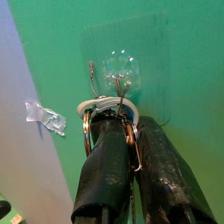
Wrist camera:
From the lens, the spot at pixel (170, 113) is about 3.8 inches away.
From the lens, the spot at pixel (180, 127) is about 3.8 inches away.
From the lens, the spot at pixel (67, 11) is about 4.3 inches away.
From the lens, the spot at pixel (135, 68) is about 3.8 inches away.
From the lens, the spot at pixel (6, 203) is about 7.6 inches away.
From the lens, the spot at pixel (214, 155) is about 3.7 inches away.
